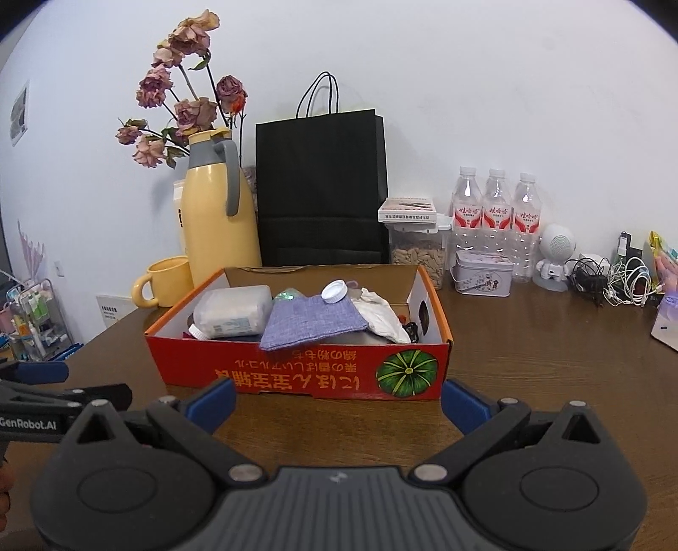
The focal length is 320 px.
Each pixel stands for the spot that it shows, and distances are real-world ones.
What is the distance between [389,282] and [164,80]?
1.837ft

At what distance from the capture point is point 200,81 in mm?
614

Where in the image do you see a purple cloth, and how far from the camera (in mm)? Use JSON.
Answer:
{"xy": [312, 322], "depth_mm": 295}

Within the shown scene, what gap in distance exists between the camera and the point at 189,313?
1.308 feet

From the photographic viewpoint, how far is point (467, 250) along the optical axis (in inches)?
22.46

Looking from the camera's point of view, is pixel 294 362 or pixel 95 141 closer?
pixel 294 362

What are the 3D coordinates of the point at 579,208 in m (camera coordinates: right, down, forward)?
(0.525, -0.212, 0.518)

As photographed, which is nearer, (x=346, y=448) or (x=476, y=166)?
(x=346, y=448)

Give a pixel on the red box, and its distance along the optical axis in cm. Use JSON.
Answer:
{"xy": [297, 377], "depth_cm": 30.5}

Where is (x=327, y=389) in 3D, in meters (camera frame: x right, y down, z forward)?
(-0.013, 0.084, 0.308)

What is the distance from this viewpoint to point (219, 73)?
59.5 cm

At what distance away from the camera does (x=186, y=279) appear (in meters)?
0.56

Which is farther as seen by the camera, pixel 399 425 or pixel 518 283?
pixel 518 283

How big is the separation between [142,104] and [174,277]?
40.7 cm

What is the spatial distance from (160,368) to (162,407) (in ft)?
0.99

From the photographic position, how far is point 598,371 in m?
0.30

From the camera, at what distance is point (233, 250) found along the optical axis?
20.29 inches

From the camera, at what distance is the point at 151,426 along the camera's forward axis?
0.238ft

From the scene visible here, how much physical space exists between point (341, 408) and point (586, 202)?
0.66 metres
